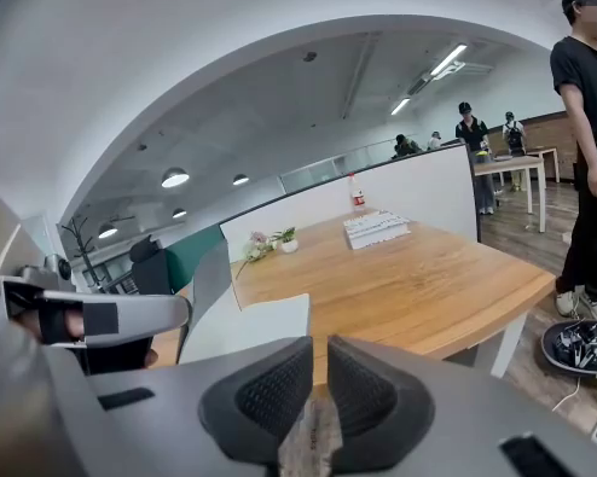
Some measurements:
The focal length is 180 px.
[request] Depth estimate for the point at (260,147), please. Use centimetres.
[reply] 495 centimetres
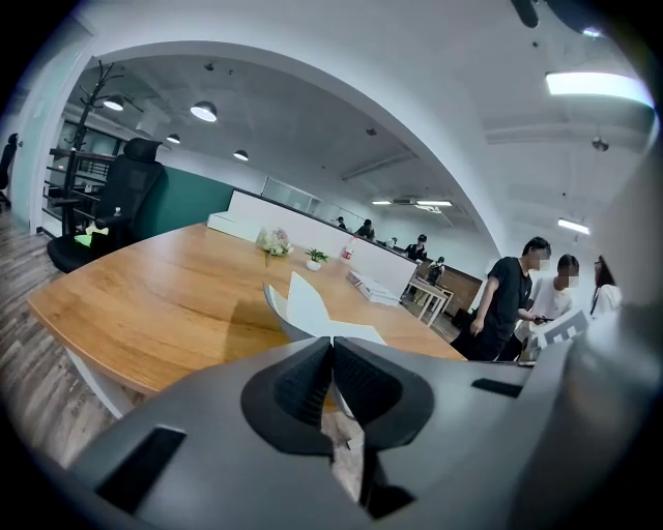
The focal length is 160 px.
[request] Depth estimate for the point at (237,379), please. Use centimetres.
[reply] 5 centimetres
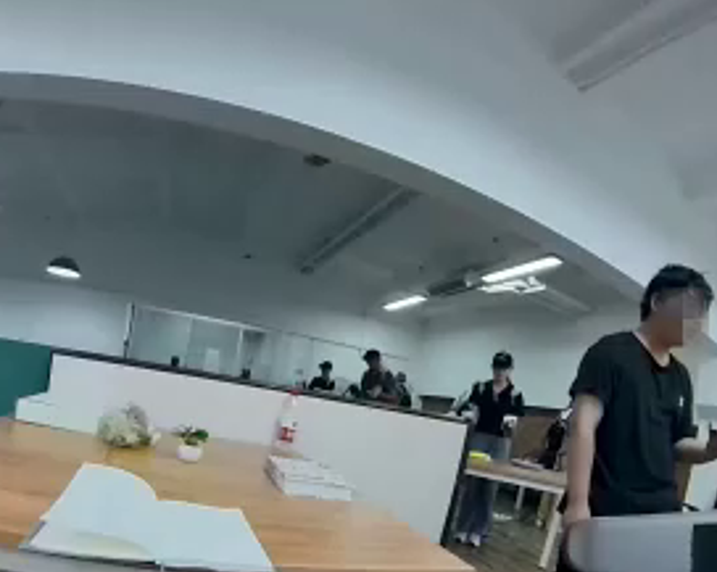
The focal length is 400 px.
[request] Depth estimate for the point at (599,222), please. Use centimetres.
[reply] 266 centimetres
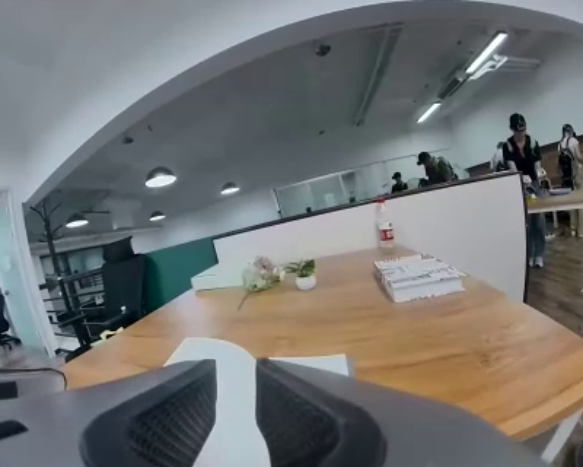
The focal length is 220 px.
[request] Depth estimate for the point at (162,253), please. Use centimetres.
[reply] 128 centimetres
